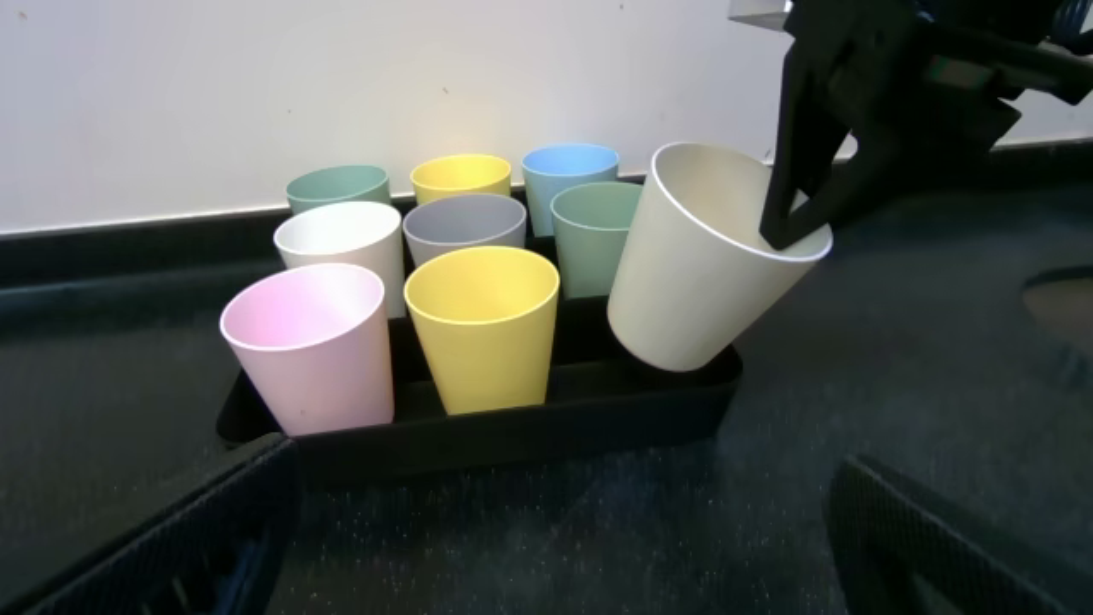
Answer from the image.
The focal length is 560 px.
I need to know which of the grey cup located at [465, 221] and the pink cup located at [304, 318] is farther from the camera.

The grey cup

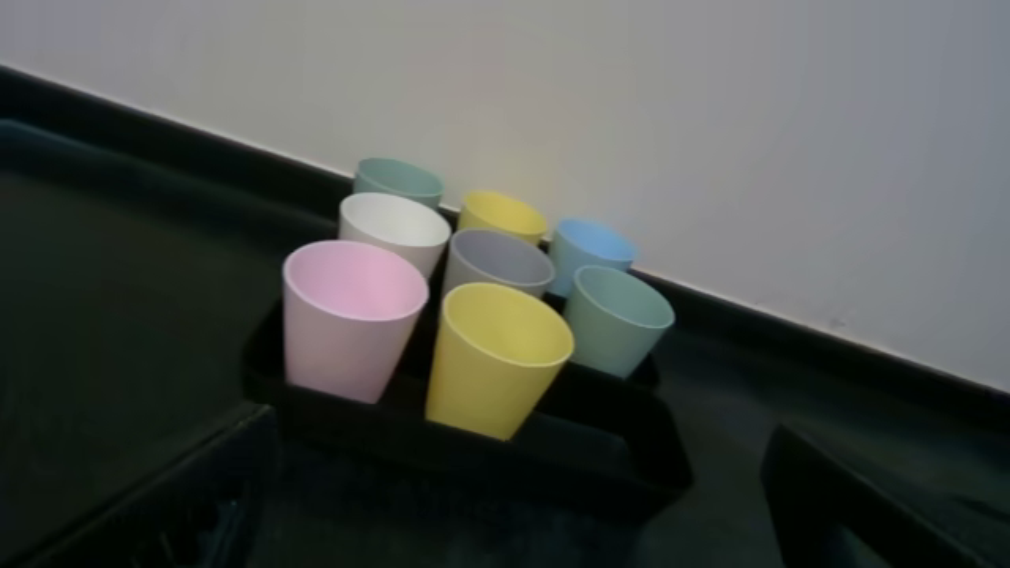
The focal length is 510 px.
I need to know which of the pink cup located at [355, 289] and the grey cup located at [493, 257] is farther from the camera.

The grey cup

